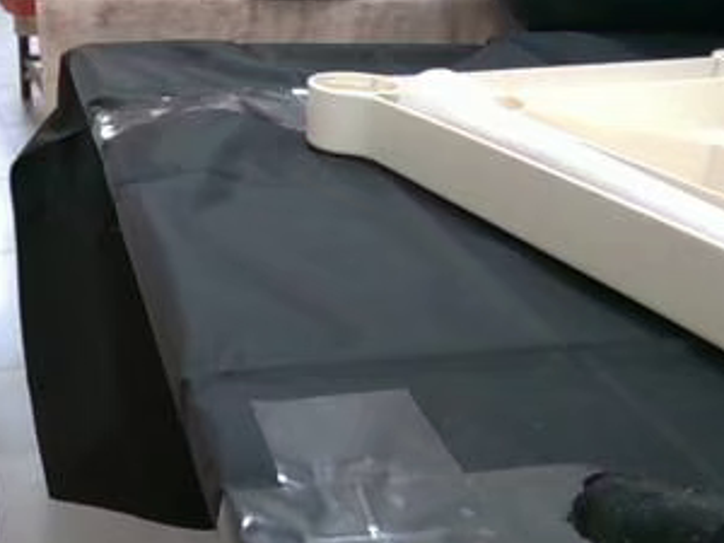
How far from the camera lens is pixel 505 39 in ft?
2.900

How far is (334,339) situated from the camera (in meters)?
0.352

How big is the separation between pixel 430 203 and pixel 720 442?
21.0cm

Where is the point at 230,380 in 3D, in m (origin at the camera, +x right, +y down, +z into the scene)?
(-0.043, 0.036, 0.319)

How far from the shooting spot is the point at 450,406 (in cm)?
31.7

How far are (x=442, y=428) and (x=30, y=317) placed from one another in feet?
2.355

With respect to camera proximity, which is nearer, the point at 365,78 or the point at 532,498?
the point at 532,498

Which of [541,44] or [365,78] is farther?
[541,44]

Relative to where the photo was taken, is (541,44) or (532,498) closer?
(532,498)

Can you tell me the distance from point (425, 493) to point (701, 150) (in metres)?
0.307

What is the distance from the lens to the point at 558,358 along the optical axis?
35.5cm

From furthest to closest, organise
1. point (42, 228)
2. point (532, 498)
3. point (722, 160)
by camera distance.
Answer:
point (42, 228) > point (722, 160) > point (532, 498)

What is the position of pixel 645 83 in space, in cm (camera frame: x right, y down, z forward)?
(17.1, -11.3, 64.9)

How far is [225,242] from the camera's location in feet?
1.385

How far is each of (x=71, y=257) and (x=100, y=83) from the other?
24.3 centimetres

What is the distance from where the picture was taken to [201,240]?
42.2cm

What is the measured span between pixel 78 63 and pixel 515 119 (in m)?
0.375

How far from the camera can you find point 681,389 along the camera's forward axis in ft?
1.128

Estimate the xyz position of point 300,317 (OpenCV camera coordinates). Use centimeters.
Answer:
(-2.3, 1.8, 36.5)

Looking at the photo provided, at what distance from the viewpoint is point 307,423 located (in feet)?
0.982

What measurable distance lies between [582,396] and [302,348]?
94 millimetres

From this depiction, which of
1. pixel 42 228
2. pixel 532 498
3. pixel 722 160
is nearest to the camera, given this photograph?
pixel 532 498

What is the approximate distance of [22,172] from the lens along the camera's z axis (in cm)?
82.8
